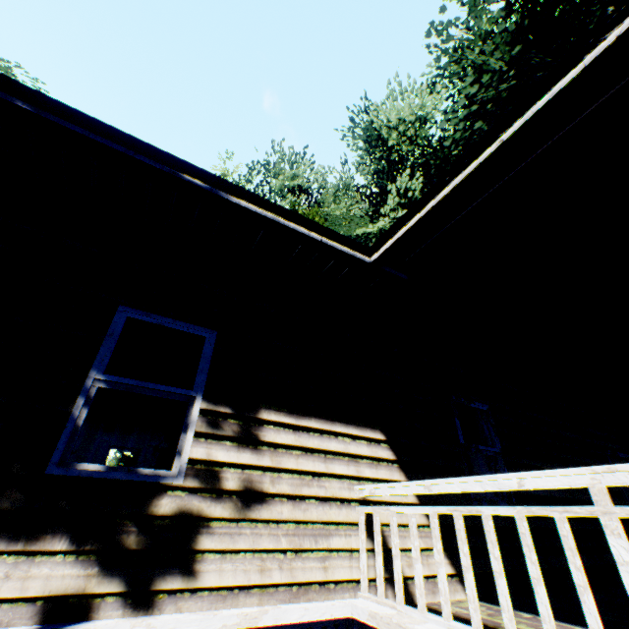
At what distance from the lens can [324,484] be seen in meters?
3.54

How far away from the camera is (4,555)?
2182 mm

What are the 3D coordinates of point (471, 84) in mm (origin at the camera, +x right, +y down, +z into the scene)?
(5374, -7901, 10781)

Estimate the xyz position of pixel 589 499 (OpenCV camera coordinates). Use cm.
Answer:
(520, 351, 596)

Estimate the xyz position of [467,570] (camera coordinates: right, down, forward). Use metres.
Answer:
(1.15, 1.93, 2.37)

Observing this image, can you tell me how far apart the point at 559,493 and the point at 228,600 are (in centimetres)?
592

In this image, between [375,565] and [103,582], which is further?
[375,565]

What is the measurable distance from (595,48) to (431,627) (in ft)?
14.0

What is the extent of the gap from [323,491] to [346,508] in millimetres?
334

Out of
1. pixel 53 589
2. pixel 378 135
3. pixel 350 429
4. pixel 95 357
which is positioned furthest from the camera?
pixel 378 135

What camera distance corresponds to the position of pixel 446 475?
14.7 feet

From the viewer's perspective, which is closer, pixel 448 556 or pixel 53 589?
pixel 53 589

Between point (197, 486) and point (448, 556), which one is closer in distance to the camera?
point (197, 486)

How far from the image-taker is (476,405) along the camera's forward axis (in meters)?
5.54

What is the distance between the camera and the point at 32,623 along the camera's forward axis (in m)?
2.11

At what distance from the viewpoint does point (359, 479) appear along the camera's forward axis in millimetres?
3783

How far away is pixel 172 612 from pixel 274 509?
42.0 inches

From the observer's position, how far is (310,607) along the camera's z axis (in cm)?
284

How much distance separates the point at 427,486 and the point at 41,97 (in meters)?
4.57

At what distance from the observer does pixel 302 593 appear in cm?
296

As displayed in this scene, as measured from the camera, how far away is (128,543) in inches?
99.3

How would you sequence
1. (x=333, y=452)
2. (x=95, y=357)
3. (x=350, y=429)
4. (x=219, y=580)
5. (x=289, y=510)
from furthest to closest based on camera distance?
(x=350, y=429) → (x=333, y=452) → (x=289, y=510) → (x=95, y=357) → (x=219, y=580)

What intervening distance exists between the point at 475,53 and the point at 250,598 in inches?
591
